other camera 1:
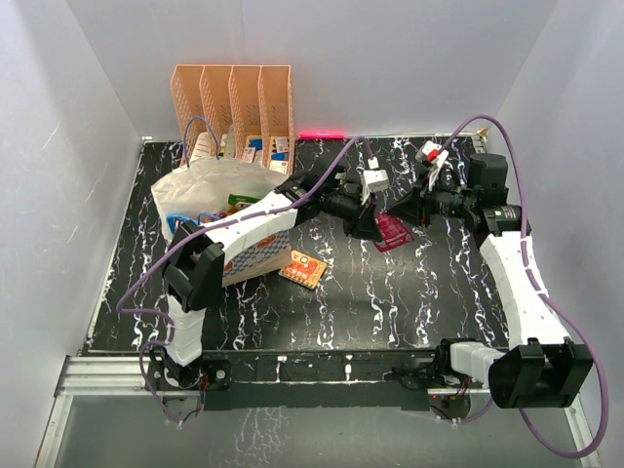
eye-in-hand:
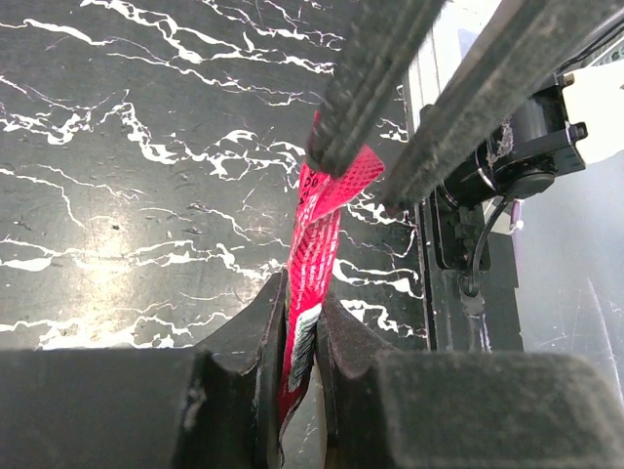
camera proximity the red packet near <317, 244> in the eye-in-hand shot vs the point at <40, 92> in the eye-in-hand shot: the red packet near <317, 244> in the eye-in-hand shot
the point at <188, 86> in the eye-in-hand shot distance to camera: 34.8 centimetres
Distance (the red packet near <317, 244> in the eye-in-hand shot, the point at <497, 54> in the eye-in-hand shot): 5.7 centimetres
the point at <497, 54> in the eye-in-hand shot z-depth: 5.7 centimetres
